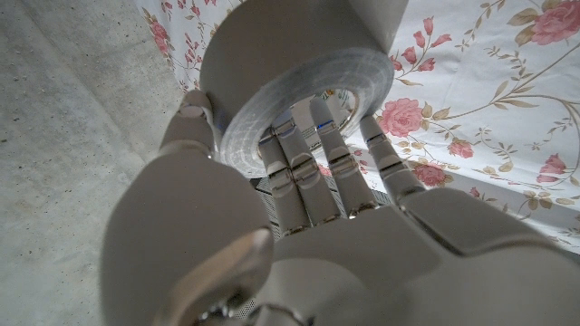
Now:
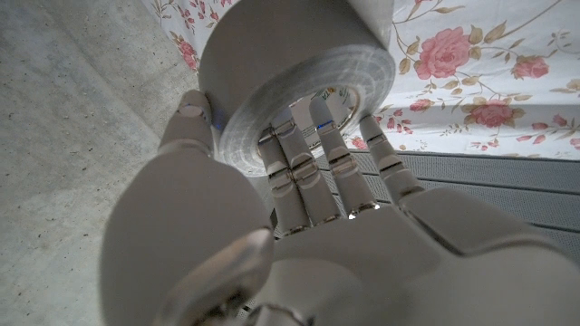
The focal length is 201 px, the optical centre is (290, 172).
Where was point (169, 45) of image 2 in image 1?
[140, 19]
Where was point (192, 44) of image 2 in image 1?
[167, 29]
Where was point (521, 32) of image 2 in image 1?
[459, 119]
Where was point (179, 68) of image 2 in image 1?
[148, 45]
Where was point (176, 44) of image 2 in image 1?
[147, 23]
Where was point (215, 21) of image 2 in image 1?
[195, 15]
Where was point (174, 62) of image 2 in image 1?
[142, 38]
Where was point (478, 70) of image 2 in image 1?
[425, 138]
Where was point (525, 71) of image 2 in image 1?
[457, 150]
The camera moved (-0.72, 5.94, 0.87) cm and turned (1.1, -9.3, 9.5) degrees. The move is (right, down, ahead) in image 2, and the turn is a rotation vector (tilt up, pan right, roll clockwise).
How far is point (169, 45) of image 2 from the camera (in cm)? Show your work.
Match in image 1: (140, 19)
Lens distortion: small, but non-square pixels can throw off triangulation
Depth ≈ 76.2 cm
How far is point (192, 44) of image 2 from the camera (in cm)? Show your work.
Match in image 1: (167, 29)
Lens distortion: small, but non-square pixels can throw off triangulation
Depth ≈ 63.0 cm
